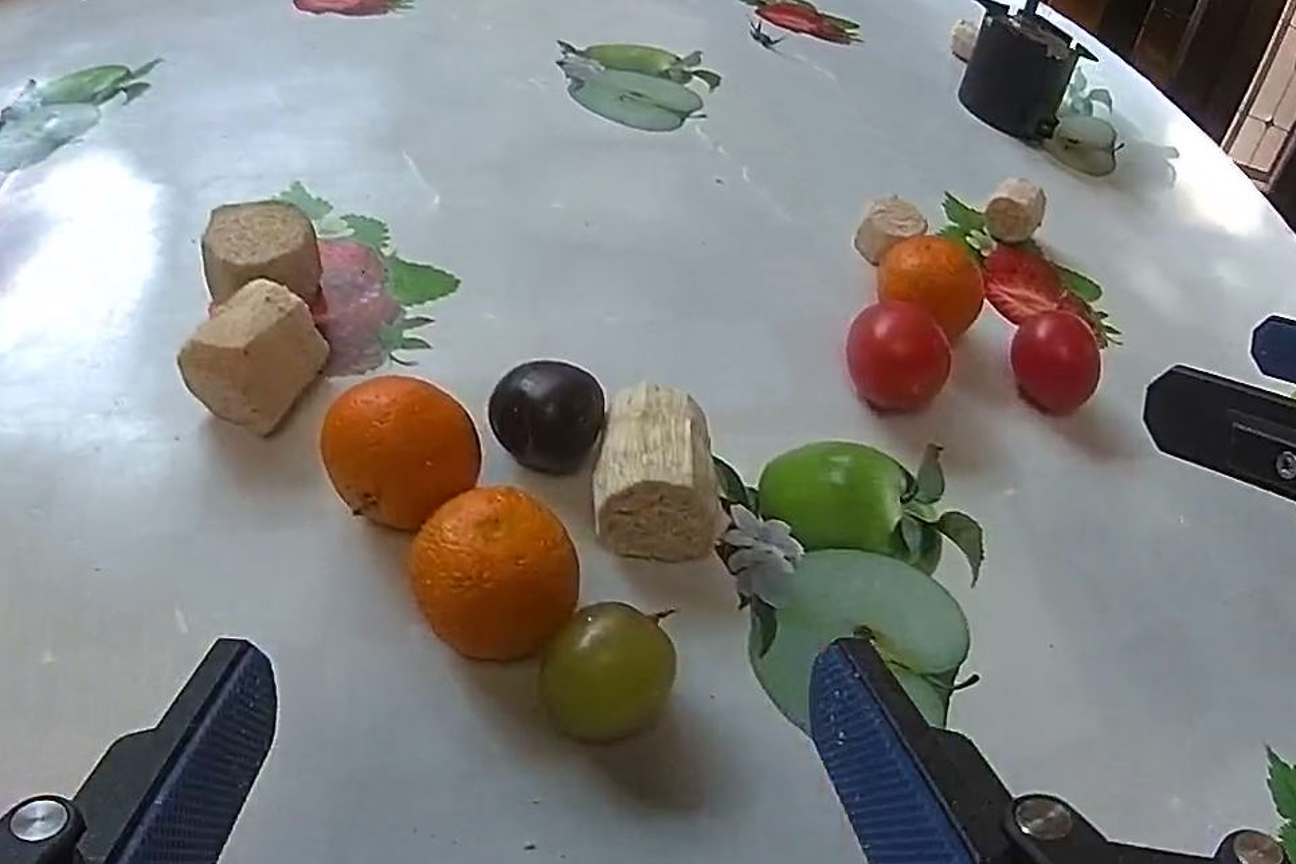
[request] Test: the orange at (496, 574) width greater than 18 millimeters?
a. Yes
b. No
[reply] a
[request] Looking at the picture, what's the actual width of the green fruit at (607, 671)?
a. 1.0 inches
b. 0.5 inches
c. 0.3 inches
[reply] a
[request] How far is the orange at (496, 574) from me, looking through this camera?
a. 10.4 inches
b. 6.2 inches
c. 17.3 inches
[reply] b
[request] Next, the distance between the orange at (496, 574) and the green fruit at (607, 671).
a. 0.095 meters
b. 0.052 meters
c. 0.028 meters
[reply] c
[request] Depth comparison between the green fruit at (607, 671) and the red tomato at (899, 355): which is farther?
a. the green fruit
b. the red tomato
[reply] b
